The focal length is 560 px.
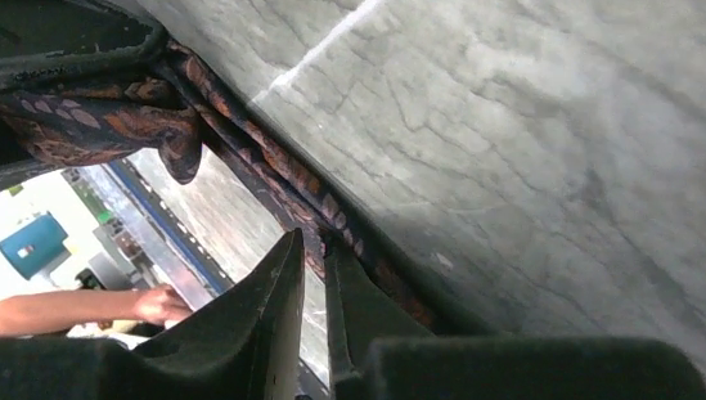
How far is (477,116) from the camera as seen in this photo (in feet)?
0.259

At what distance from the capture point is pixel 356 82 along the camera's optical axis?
0.097 metres

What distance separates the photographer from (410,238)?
0.121 meters

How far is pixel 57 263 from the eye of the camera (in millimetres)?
2500

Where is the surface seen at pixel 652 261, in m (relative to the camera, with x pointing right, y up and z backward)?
(0.038, -0.008, -0.072)

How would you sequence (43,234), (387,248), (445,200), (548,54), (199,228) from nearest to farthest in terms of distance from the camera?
(548,54) < (445,200) < (387,248) < (199,228) < (43,234)

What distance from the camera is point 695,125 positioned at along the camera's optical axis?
0.183 feet

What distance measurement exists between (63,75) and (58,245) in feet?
8.884

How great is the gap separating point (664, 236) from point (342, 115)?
0.061 metres

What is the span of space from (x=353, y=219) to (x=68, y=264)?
2.742 m

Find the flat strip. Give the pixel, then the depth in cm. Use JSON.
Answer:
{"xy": [283, 171], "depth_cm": 13.9}

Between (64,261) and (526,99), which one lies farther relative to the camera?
(64,261)

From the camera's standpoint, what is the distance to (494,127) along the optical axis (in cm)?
7.8

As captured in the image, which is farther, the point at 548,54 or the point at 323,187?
the point at 323,187

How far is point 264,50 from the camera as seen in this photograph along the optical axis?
0.117 meters

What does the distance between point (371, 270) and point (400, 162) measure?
0.039 metres

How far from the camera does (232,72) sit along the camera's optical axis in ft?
0.449

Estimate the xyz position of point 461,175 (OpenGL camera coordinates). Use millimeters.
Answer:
(18, 4, -92)
